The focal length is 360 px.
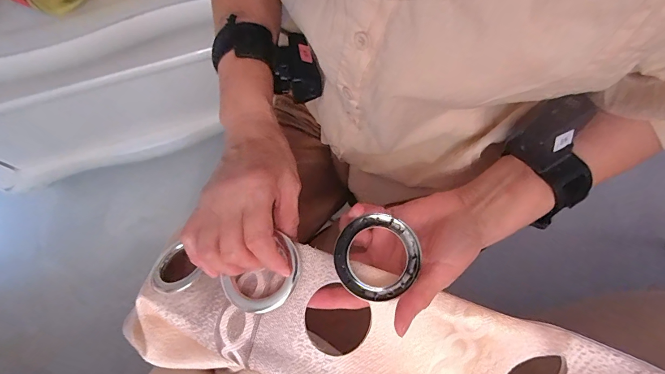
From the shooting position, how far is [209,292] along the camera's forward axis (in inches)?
11.50

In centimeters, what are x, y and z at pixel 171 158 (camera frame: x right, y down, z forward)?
(-39.3, -7.0, 88.2)

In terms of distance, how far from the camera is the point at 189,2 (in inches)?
20.73

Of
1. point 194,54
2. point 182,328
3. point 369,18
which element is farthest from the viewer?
point 194,54

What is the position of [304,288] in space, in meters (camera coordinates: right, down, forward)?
(-0.021, 0.077, 0.274)

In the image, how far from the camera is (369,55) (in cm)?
24.1

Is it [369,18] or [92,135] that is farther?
[92,135]

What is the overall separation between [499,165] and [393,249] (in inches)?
4.63

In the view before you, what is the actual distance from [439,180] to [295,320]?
0.195m

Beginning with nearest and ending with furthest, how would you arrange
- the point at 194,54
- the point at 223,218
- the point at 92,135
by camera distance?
the point at 223,218
the point at 194,54
the point at 92,135

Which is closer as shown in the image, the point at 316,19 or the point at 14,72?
the point at 316,19

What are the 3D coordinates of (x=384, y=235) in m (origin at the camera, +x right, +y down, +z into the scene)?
(0.044, 0.041, 0.309)

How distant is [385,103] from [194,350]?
10.56 inches

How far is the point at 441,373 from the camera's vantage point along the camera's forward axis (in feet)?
0.928

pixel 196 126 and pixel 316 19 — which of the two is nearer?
pixel 316 19

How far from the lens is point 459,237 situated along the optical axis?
27.3cm

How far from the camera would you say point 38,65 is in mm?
526

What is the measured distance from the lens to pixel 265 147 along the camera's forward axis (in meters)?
0.279

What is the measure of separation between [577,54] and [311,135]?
0.292 m

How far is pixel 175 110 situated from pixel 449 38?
70.3 centimetres

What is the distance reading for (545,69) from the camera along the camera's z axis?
200mm

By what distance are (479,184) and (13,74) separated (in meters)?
0.650

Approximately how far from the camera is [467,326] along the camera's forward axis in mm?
267
